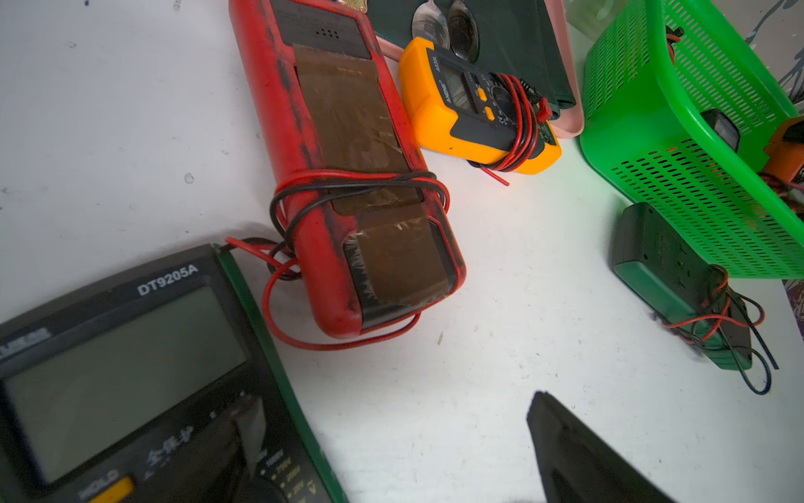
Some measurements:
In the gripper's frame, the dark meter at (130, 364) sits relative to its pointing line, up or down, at 0.6 centimeters up.
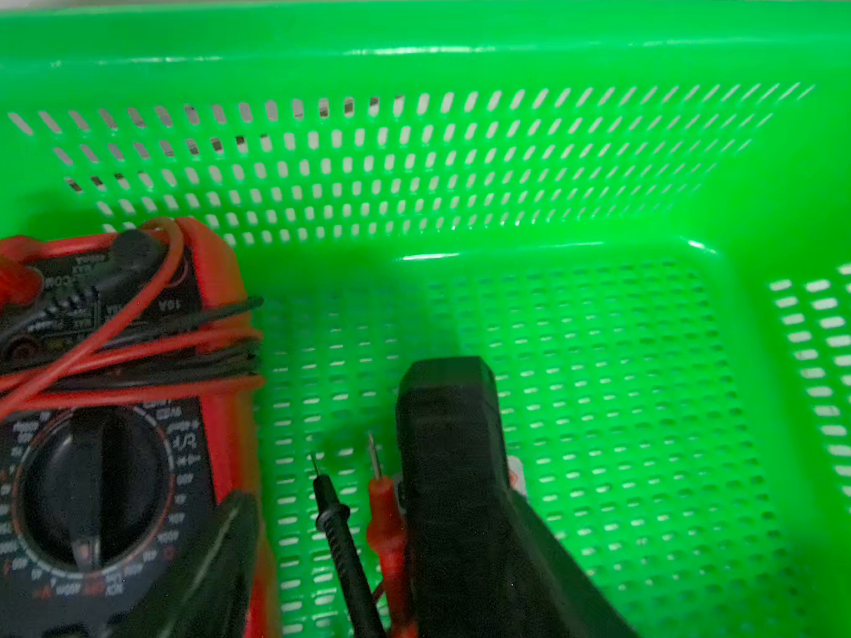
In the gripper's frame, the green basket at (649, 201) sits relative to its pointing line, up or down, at 3.0 centimeters up.
